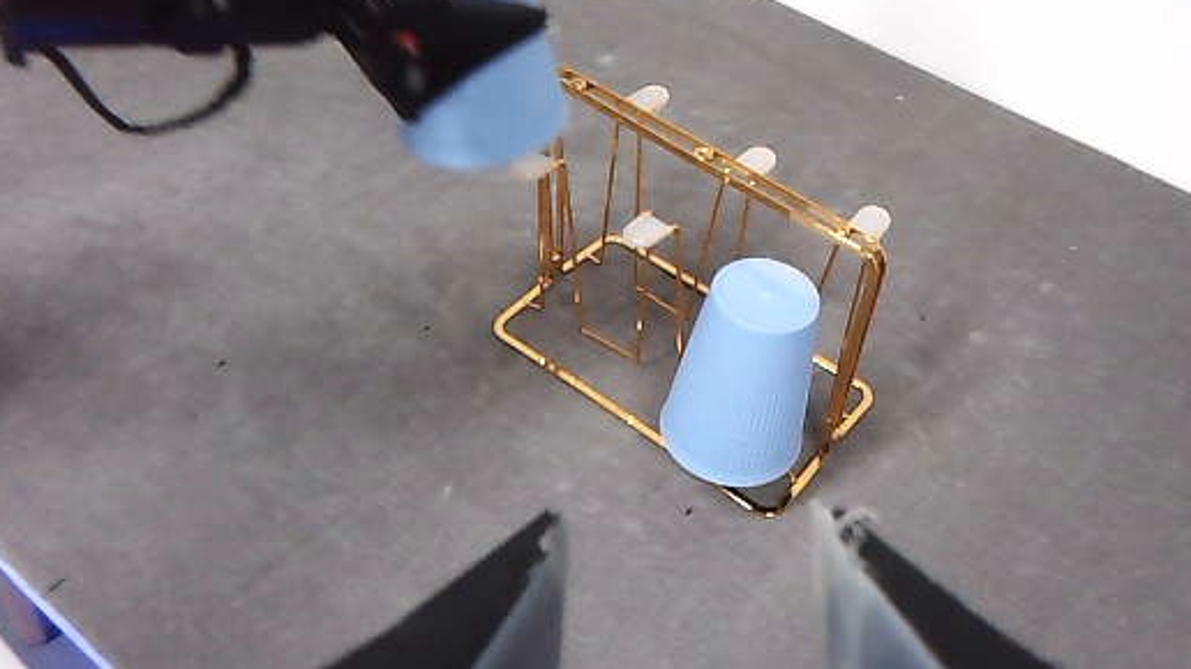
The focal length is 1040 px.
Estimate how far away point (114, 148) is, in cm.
74.2
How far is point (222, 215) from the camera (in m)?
0.712
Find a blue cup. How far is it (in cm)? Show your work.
Location: (742, 386)
Edges: (723, 482), (755, 259)
Apparent span = sqrt((755 - 723)^2 + (482 - 259)^2) = 225 px
Physical span: about 12.1 cm
Distance from the camera = focal length * physical span / apparent span = 1040 * 12.1 / 225 = 55.9 cm
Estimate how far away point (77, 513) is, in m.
0.552
